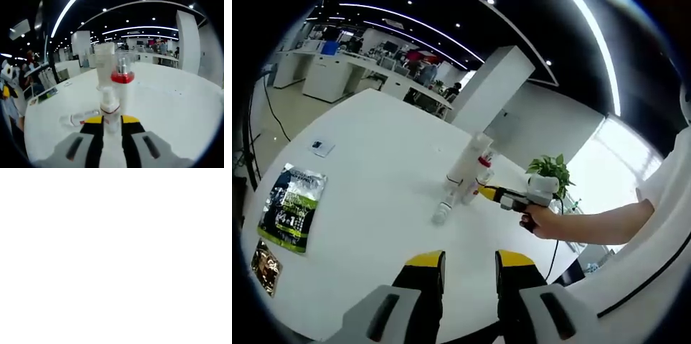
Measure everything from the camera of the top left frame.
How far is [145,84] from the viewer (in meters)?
0.346

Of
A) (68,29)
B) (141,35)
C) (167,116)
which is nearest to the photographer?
(167,116)

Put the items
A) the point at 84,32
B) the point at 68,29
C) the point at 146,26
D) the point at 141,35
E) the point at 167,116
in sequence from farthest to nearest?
the point at 141,35, the point at 84,32, the point at 146,26, the point at 68,29, the point at 167,116

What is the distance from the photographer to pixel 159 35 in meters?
3.834

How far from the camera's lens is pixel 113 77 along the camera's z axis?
12.7cm

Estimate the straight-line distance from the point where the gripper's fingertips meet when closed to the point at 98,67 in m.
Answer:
0.106

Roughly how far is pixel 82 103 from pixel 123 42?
565.3cm

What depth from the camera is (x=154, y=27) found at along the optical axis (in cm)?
295.8

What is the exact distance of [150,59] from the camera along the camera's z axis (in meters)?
1.789

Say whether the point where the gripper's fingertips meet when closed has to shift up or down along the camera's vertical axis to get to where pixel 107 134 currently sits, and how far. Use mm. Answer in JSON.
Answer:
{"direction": "down", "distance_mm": 67}

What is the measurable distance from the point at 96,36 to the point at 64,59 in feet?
9.401

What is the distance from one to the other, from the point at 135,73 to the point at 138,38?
5.493 metres

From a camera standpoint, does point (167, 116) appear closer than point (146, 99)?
Yes

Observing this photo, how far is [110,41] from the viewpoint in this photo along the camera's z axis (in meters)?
4.841

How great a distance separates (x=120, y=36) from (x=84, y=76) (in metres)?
5.455

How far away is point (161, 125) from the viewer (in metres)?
0.137

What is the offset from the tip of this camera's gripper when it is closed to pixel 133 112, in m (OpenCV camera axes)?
(0.050, 0.032, 0.073)

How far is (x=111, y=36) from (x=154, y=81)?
219.16 inches

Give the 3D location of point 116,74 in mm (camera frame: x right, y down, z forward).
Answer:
(7, -14, 126)

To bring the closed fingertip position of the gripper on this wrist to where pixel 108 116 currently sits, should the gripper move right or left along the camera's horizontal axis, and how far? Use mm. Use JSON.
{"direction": "left", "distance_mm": 18}

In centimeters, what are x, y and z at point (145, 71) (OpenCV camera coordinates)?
(25.4, -9.3, 52.9)

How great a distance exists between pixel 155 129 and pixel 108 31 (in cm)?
573.9

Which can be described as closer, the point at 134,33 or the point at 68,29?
the point at 68,29

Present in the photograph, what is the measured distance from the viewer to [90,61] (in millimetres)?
3535

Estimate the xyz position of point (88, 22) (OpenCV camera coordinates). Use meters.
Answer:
(-1.310, -3.289, 2.795)

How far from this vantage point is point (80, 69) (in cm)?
367.8

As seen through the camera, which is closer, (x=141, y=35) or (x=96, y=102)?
(x=96, y=102)
